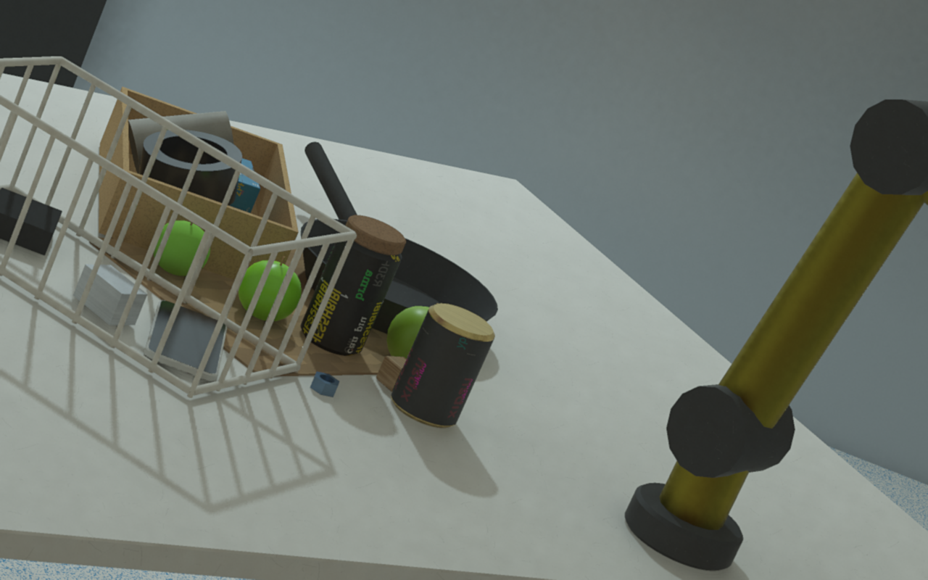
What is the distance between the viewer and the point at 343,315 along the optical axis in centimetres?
289.5

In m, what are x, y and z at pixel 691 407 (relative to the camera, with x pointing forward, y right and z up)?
(2.760, 0.226, -0.117)

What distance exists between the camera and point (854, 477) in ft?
10.67

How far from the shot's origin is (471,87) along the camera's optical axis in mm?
5647

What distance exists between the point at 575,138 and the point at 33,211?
2.91 m

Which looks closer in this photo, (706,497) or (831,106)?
(706,497)

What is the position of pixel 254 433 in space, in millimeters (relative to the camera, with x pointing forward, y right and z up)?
(2640, -199, -136)

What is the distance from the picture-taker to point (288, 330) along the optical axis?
9.060ft

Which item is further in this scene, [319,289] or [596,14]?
[596,14]

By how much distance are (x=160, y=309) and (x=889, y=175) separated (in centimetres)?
74.2

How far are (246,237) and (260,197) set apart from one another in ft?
0.88

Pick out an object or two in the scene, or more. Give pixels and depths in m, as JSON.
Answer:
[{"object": "jar", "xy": [355, 286], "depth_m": 2.885}, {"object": "phone", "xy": [185, 340], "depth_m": 2.756}]

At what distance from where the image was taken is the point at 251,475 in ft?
8.35

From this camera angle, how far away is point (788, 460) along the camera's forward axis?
10.539 ft

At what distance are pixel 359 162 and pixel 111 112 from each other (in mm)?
379

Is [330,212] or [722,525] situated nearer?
[722,525]

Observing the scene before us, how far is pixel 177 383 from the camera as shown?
265.0 cm

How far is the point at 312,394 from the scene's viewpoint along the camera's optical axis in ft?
9.16
